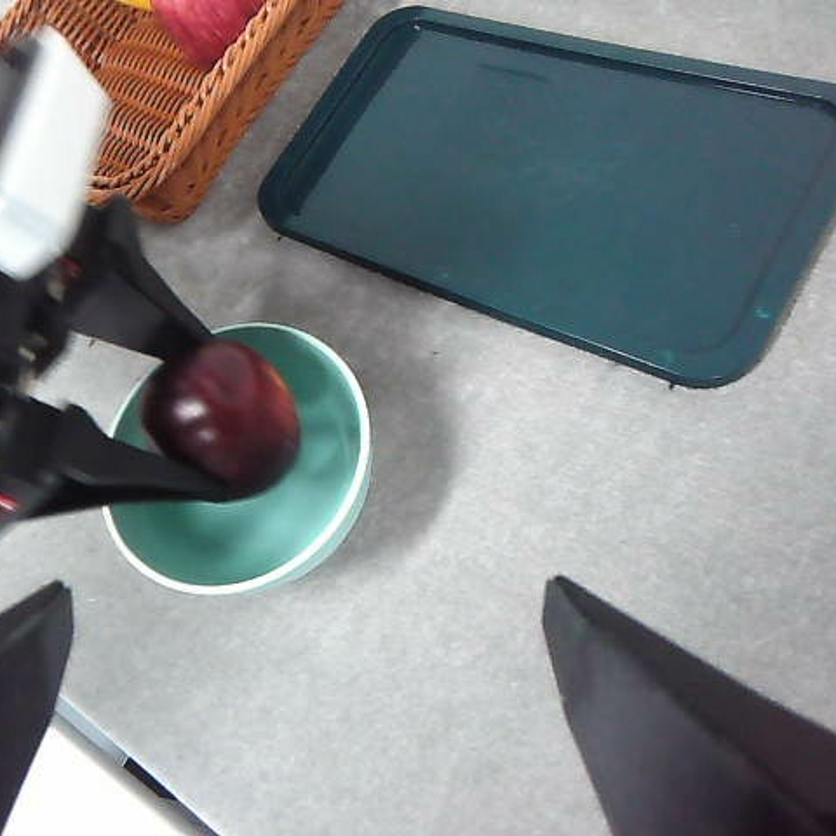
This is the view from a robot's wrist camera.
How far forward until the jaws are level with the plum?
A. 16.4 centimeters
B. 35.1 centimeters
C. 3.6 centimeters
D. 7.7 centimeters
A.

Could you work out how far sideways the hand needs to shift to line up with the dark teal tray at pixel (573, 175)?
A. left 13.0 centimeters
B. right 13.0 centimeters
B.

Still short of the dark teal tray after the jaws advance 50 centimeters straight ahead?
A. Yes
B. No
B.

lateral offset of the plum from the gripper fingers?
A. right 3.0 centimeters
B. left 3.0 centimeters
B.

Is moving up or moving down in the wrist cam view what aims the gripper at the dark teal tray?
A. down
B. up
B.

